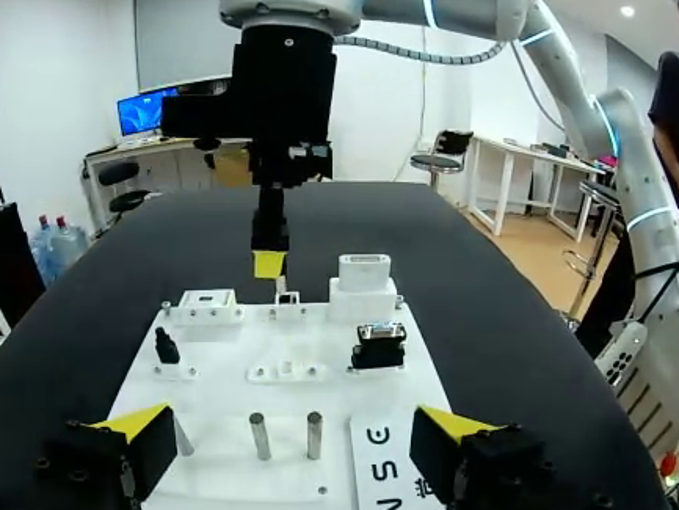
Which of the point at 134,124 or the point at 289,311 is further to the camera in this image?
the point at 134,124

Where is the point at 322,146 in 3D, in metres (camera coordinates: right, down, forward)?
(-0.010, -0.073, 0.213)

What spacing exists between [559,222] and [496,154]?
96.3 cm

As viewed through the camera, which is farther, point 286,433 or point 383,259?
point 383,259

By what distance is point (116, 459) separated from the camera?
0.05 m

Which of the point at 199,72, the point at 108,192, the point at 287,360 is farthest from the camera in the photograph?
the point at 199,72

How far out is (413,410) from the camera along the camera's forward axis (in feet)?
0.70

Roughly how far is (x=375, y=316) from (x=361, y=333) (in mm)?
72

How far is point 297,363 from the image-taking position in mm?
251

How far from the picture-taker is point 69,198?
1.87 metres

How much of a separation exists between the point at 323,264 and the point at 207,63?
3.10m

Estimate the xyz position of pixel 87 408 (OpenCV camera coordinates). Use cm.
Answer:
(-20.0, 12.1, 18.6)

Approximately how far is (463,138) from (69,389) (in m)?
2.24

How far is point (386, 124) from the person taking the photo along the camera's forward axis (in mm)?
2823

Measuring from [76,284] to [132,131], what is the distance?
2808 mm

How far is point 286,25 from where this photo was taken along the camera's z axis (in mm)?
167

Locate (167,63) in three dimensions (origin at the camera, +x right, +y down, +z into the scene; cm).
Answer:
(-158.7, -195.1, 253.4)

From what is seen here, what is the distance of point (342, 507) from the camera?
14.6 cm

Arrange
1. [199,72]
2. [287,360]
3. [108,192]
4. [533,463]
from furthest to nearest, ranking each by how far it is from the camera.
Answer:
[199,72]
[108,192]
[287,360]
[533,463]

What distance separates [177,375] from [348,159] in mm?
2917

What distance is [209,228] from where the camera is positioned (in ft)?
1.70

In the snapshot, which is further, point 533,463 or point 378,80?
point 378,80

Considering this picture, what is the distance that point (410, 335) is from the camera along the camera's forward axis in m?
0.29
